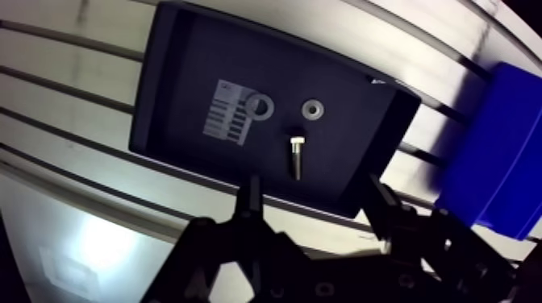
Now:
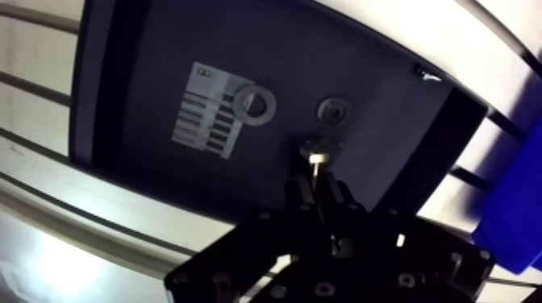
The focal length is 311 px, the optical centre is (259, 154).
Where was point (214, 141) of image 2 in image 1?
[232, 133]
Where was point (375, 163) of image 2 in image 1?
[346, 145]
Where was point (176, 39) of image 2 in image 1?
[206, 64]
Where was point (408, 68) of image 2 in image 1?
[362, 77]
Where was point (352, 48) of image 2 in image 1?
[322, 66]
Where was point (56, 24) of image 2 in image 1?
[115, 52]
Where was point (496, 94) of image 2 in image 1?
[437, 90]
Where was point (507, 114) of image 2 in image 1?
[450, 105]
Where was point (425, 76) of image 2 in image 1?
[373, 81]
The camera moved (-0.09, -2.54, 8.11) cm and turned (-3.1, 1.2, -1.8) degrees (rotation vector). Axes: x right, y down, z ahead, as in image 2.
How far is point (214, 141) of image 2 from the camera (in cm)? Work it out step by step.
Same point in image 1: (232, 133)
Lens distortion: small
With the camera's turn undone = (232, 133) rotated by (3.1, -1.2, 1.8) degrees = (226, 115)
Shift in y = 115 - 141 = -26 px
Pixels from centre = 115 - 154 = -39 px
Depth = (focal length * move down - pixels from centre * move ahead) / shift = (311 * (-2.54) - (-39) * 8.11) / (-26) = (-789.94 - (-316.29)) / (-26) = -473.65 / (-26) = 18.2 cm
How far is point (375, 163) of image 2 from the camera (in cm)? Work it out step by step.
Same point in image 1: (346, 145)
Lens distortion: too large to triangulate
Depth by eye ≈ 18.2 cm
